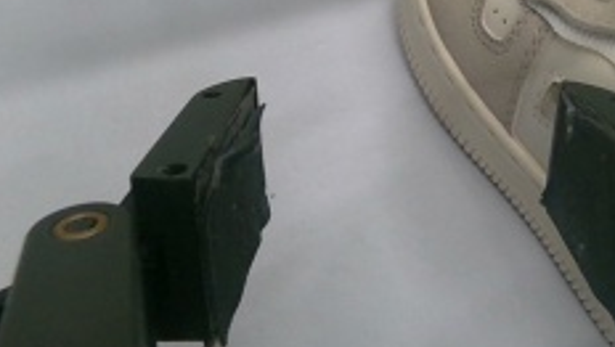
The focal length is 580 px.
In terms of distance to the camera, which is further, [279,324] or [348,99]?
[348,99]

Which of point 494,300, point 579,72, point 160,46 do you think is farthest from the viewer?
point 160,46

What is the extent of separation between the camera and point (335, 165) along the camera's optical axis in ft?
0.52

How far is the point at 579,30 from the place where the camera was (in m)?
0.12

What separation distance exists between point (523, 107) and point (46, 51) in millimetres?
127

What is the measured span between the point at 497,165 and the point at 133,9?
113 millimetres

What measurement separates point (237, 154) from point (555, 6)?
8.7 centimetres

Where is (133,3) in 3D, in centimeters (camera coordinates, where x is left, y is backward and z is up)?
(5.0, -17.2, 5.0)

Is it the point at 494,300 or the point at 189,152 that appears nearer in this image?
the point at 189,152

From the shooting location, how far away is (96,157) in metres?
0.15

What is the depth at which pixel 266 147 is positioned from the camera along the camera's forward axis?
0.16 meters

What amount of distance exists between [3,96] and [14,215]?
1.31 inches

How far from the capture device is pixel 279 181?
0.15 m

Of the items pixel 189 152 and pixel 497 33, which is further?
pixel 497 33

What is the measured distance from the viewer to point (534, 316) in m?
0.15

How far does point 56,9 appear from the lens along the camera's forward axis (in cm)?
16.7

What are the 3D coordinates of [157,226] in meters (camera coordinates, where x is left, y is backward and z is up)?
(0.019, -0.079, -0.007)

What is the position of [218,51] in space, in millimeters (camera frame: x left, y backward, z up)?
(25, -169, 36)

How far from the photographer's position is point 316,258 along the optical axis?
0.14 m

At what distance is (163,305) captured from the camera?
8.2 cm

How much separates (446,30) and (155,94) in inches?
3.22

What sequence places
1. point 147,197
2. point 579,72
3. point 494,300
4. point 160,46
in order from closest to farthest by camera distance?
point 147,197
point 579,72
point 494,300
point 160,46
